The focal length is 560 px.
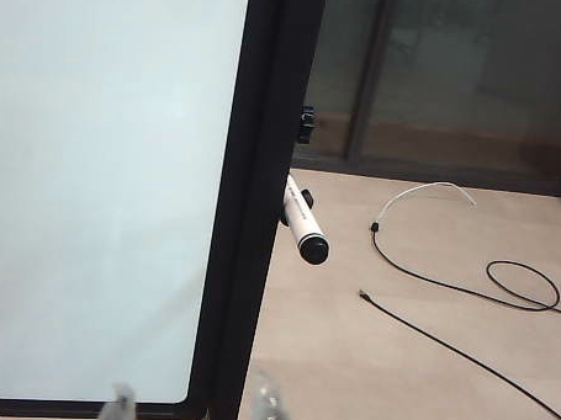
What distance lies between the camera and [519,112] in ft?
8.218

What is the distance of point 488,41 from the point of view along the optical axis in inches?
91.46

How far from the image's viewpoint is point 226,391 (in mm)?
385

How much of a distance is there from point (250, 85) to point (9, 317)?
207 mm

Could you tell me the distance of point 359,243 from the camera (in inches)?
79.55

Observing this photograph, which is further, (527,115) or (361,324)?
(527,115)

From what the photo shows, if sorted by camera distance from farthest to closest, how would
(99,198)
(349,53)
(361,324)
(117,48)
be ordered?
(349,53)
(361,324)
(99,198)
(117,48)

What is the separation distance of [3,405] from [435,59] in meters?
2.256

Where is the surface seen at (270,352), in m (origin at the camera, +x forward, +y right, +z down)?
(1.430, -0.026, 0.360)

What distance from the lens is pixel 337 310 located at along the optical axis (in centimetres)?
163.5

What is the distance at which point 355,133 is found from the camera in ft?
8.009

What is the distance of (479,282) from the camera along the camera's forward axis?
191.8 cm

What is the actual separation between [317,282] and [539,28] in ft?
4.791

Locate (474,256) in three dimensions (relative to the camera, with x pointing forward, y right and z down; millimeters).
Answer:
(2075, 694, 167)

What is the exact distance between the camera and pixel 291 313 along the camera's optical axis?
1.584m

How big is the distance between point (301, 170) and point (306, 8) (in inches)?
88.88

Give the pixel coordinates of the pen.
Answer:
(305, 226)

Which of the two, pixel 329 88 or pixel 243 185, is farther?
pixel 329 88
